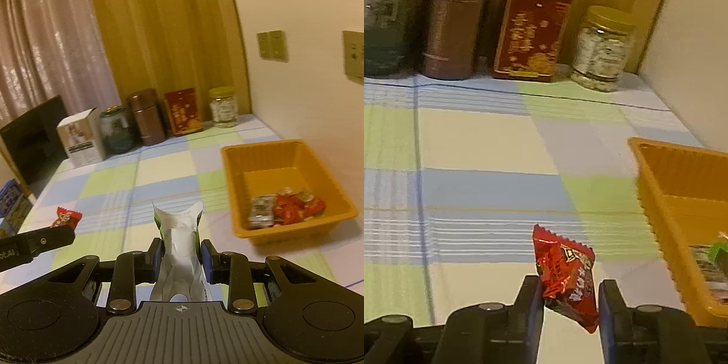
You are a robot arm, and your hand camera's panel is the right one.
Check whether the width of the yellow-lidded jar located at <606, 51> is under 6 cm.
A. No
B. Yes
A.

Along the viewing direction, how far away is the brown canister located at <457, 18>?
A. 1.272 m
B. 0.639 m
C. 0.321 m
B.

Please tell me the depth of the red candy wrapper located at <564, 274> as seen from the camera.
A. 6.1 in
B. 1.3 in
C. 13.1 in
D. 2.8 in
A.

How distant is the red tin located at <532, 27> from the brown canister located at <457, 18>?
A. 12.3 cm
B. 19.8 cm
A.

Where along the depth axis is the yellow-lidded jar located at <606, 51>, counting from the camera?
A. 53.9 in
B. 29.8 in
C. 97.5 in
B.

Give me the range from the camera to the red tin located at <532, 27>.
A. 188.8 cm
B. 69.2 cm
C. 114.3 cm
B.

